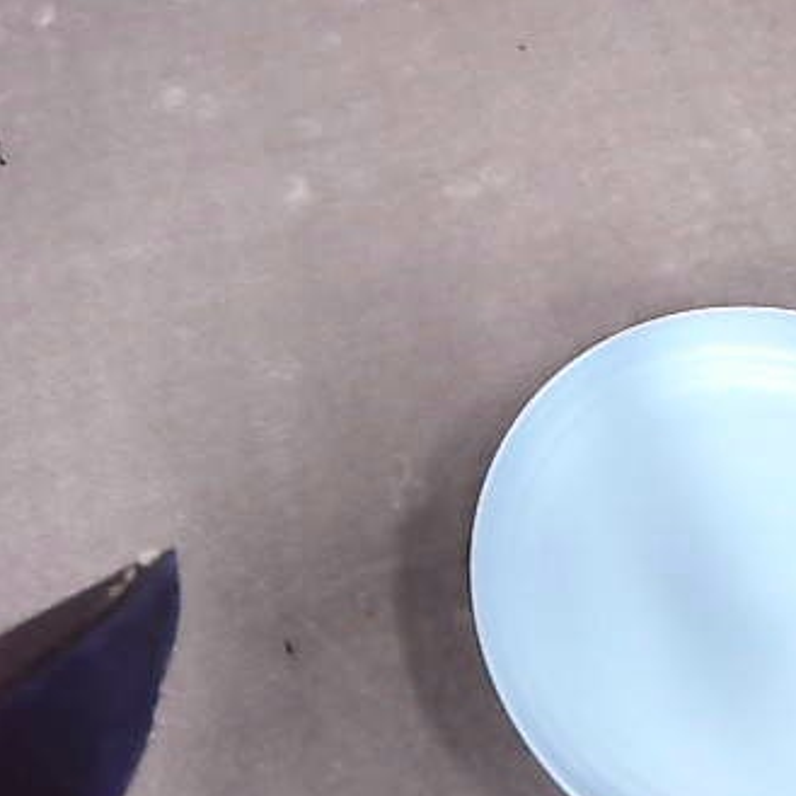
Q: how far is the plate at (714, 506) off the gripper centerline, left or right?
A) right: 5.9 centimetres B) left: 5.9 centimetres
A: A) right: 5.9 centimetres
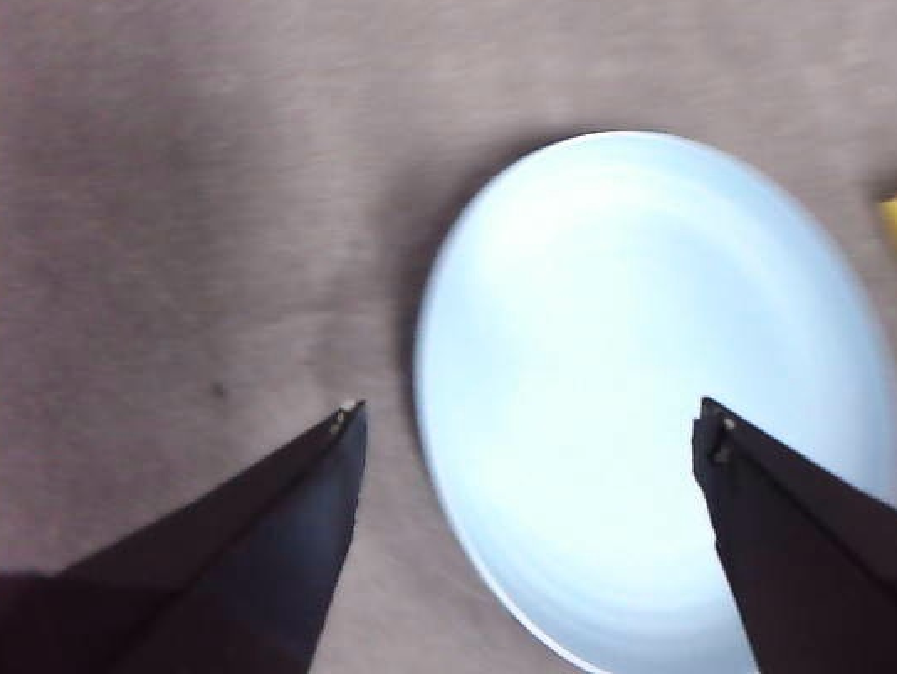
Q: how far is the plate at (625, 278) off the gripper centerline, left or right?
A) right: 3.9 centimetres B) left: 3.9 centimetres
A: A) right: 3.9 centimetres
